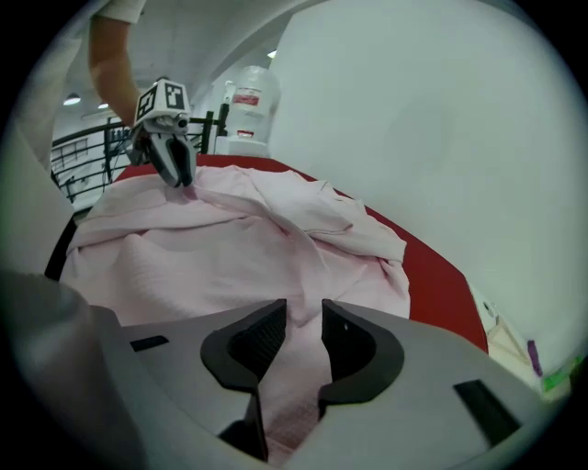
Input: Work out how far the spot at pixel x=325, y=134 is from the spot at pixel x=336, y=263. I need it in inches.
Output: 25.7 inches
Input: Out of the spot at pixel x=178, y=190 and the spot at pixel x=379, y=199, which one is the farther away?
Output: The spot at pixel x=379, y=199
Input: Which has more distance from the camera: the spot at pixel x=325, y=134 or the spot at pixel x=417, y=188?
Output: The spot at pixel x=325, y=134
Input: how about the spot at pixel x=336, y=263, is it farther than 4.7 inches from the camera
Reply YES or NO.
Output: YES
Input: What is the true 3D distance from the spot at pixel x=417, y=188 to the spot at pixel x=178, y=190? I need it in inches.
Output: 26.7 inches
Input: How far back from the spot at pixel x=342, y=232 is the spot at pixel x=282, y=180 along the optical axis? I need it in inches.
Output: 7.5 inches
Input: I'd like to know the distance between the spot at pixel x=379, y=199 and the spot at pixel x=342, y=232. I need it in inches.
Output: 14.8 inches
